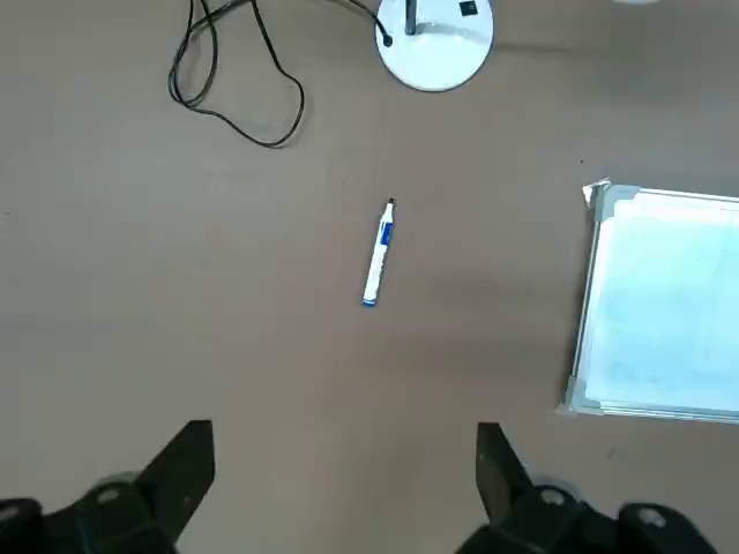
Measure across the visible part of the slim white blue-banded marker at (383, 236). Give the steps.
Actual size ≈ 13.7 cm
Edge pixels: (368, 306), (392, 198)
Size in the image = √((392 − 368)² + (306 − 198)²) = 111 px
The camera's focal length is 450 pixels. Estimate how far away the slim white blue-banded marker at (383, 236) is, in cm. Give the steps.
Distance = focal length × actual size ÷ size in the image = 450 × 13.7 ÷ 111 = 55.5 cm
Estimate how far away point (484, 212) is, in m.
0.560
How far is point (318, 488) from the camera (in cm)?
59.6
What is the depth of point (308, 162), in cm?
54.9
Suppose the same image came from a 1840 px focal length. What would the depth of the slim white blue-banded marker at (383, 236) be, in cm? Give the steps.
Distance = focal length × actual size ÷ size in the image = 1840 × 13.7 ÷ 111 = 227.1 cm
